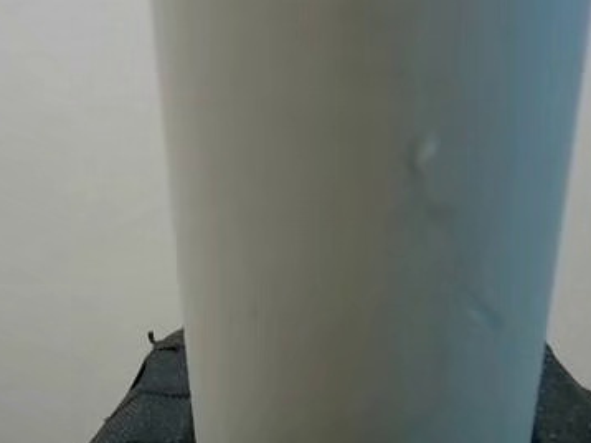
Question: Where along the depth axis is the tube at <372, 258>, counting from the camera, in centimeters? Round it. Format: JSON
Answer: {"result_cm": 5}

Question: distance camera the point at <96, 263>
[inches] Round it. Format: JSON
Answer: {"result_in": 16}

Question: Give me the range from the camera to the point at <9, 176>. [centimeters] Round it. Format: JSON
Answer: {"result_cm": 41}

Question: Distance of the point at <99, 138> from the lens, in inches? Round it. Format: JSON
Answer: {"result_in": 16}

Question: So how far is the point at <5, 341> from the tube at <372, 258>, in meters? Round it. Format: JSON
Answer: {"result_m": 0.42}

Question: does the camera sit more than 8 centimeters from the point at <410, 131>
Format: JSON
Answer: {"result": false}

